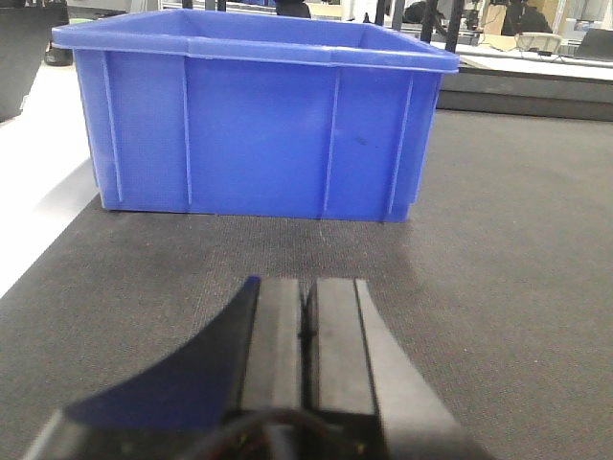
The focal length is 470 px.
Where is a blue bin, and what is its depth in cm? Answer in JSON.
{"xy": [260, 126], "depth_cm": 43.8}
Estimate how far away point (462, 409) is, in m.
0.273
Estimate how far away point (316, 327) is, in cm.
9.3
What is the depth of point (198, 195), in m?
0.464
